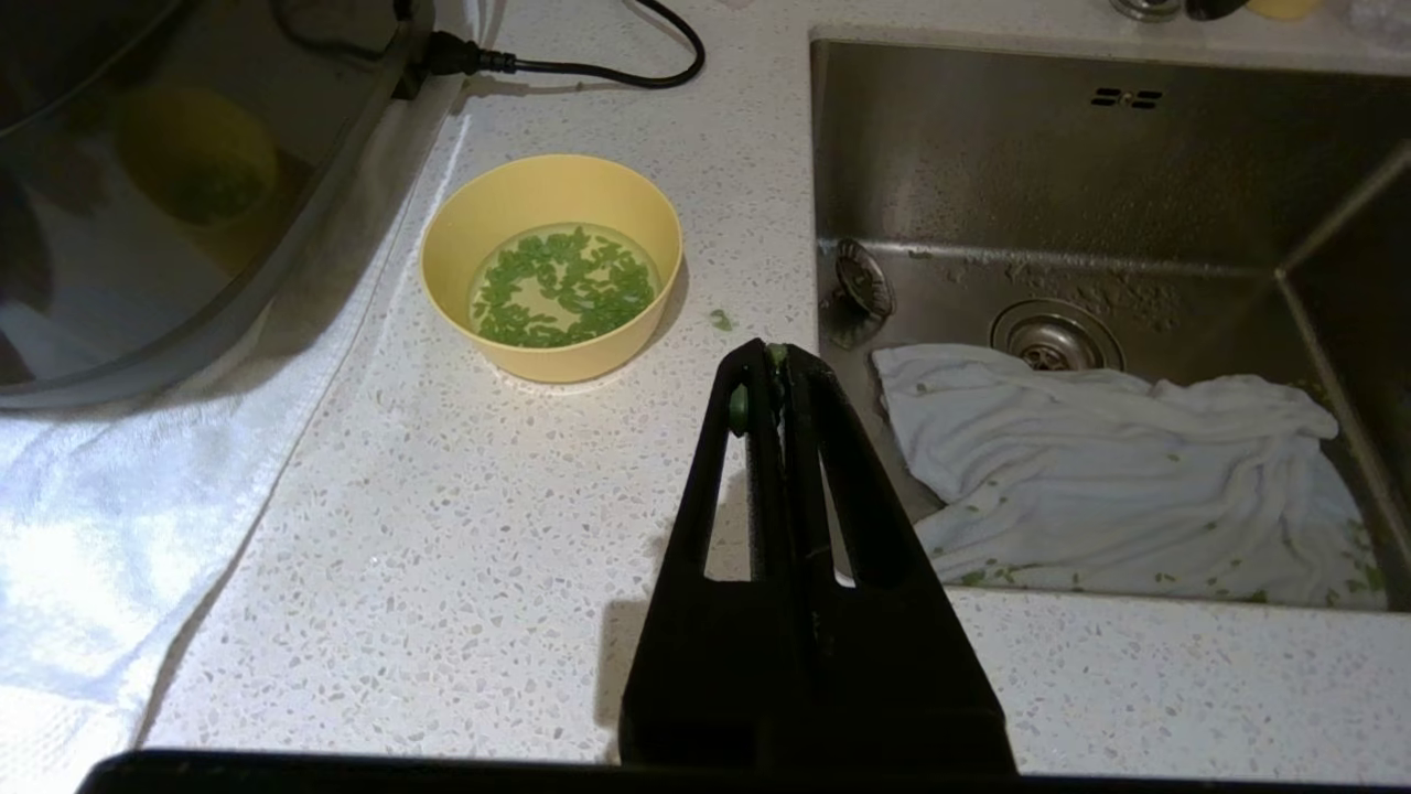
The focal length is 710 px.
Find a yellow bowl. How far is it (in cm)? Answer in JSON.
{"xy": [551, 265], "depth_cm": 35.8}
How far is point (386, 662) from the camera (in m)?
0.284
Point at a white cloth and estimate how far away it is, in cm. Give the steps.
Position in the image: (1102, 463)
Opposite edges: (904, 461), (1347, 489)
Apparent size = sqrt((1347 - 904)^2 + (489 - 461)^2) = 444 px
True size ≈ 30.1 cm
Depth = focal length * true size / apparent size = 710 * 30.1 / 444 = 48.1 cm
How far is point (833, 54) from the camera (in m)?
0.467
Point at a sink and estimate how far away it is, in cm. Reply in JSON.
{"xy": [1102, 178], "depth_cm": 52.1}
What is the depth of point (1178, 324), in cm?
54.9
